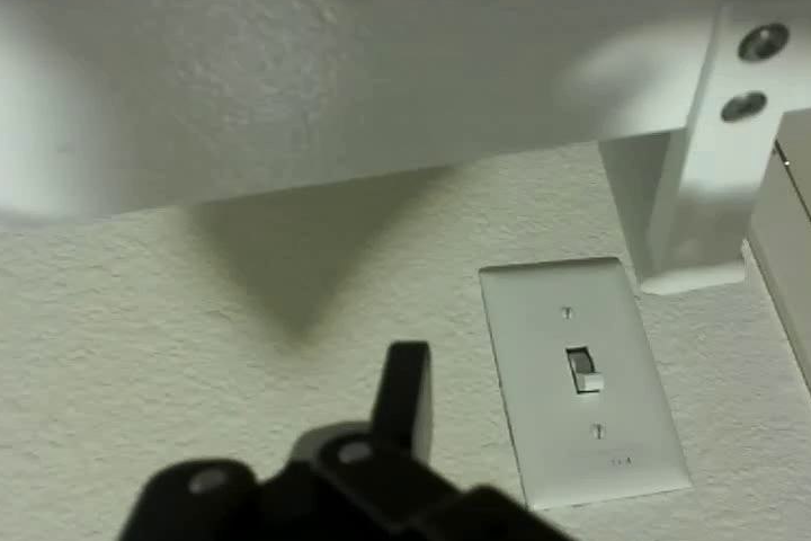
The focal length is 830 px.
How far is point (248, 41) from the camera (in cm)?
15.0
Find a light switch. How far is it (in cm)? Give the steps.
Position in the image: (586, 406)
Opposite edges: (503, 397), (652, 362)
Apparent size = sqrt((652 - 503)^2 + (397 - 362)^2) = 153 px
Real size: about 7.4 cm
Depth = focal length * real size / apparent size = 830 * 7.4 / 153 = 40.1 cm
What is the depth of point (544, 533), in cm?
9.1
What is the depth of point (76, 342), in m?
0.35
